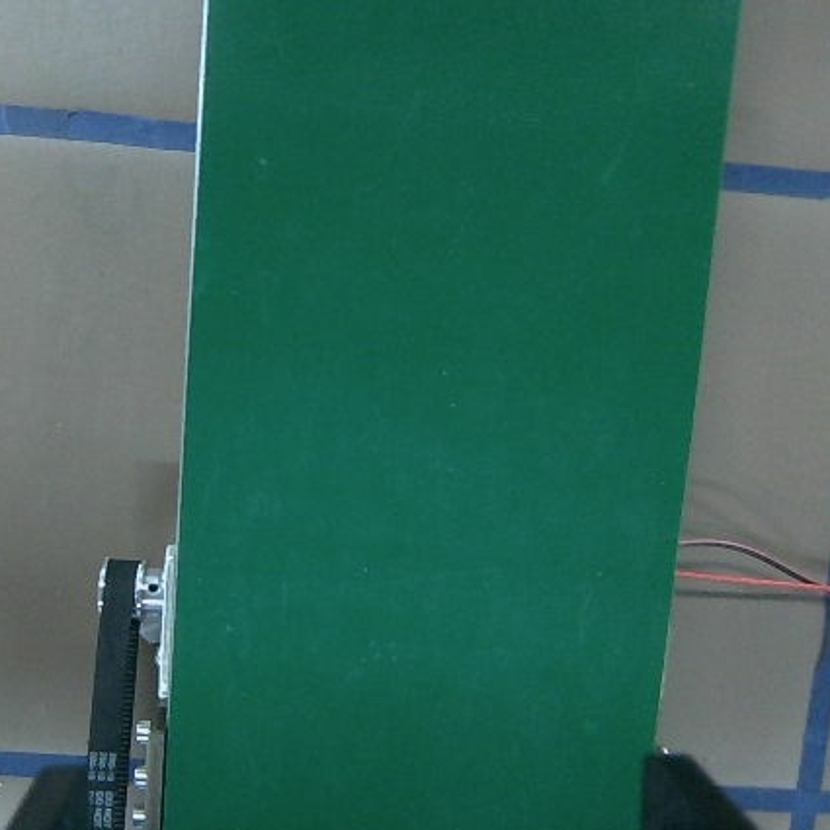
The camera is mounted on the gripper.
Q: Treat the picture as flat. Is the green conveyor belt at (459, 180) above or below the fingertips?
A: above
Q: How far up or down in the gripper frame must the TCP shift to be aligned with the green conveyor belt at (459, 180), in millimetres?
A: up: 123 mm
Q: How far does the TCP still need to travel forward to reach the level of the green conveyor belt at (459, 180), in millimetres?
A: 110 mm
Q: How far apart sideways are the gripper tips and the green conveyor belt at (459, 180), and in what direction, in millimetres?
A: right: 35 mm
